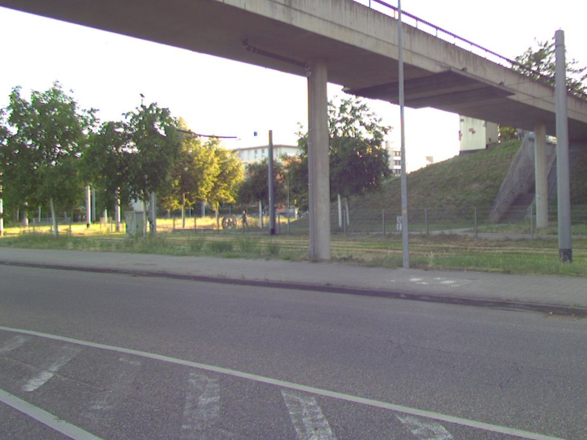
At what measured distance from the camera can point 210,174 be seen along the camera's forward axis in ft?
181

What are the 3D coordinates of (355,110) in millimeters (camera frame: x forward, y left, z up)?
(33107, -3630, 6194)

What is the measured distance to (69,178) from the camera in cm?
2910

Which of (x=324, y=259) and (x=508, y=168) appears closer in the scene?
(x=324, y=259)

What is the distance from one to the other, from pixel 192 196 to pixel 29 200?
26.7 meters

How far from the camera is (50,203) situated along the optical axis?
30.2 m

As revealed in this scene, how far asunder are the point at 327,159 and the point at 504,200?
2520cm

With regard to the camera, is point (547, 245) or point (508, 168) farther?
point (508, 168)

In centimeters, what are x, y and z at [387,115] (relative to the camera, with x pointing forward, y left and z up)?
(3464, -576, 619)

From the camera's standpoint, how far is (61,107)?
92.6 ft

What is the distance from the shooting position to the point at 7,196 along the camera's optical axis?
102ft

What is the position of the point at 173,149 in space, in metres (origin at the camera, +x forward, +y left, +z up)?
(25.28, 5.13, 2.99)

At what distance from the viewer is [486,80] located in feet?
71.9

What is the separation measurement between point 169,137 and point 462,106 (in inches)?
500

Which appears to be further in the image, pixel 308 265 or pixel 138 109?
pixel 138 109

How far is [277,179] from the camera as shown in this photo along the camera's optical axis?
42.1m

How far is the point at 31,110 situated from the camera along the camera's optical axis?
29191 mm

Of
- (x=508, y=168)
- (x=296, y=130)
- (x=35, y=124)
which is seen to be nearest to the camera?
(x=35, y=124)

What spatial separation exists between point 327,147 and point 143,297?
26.5 feet

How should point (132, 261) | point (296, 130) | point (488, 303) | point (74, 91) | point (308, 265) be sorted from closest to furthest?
point (488, 303)
point (308, 265)
point (132, 261)
point (74, 91)
point (296, 130)

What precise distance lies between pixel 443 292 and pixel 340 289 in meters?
2.06

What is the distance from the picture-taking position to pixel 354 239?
98.6 ft

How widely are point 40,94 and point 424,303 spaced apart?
2426 centimetres
